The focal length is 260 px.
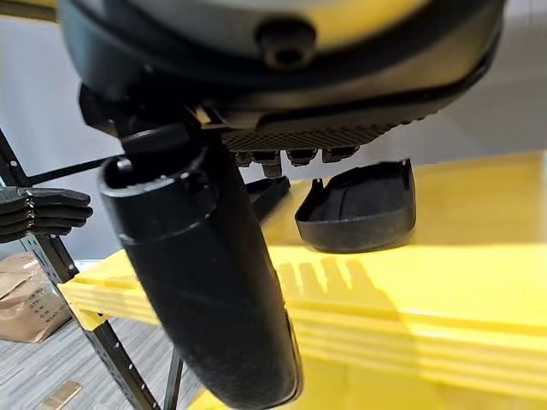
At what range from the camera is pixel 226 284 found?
0.061 metres

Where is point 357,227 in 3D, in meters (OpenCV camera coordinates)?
(0.083, 0.014, 0.253)

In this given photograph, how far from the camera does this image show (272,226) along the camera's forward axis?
387 mm

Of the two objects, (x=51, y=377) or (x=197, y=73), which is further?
(x=51, y=377)

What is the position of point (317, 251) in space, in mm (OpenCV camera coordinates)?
(49, 43, 288)

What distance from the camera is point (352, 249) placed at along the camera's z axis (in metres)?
0.265

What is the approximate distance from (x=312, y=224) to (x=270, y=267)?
20.6 cm

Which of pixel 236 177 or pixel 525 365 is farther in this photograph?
pixel 525 365

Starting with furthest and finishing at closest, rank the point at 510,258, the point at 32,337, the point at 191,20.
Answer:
the point at 32,337, the point at 510,258, the point at 191,20

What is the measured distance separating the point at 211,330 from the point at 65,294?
0.484 m

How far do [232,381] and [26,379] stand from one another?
1.525 metres

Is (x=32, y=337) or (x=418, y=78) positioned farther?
(x=32, y=337)

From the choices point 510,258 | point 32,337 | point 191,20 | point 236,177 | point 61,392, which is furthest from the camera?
point 32,337

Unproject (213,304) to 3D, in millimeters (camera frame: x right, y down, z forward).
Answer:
(-15, 22, 62)

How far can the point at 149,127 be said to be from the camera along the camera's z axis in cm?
5.4

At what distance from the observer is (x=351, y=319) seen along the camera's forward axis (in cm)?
19.1

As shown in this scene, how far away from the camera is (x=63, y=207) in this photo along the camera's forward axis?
1.056 ft

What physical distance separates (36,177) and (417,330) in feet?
1.707

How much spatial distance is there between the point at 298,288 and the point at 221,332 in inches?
6.96

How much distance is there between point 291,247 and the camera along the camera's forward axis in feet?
1.029

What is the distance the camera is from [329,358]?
21.0 cm

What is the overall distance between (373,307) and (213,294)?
0.165 meters

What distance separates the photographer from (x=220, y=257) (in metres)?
0.058
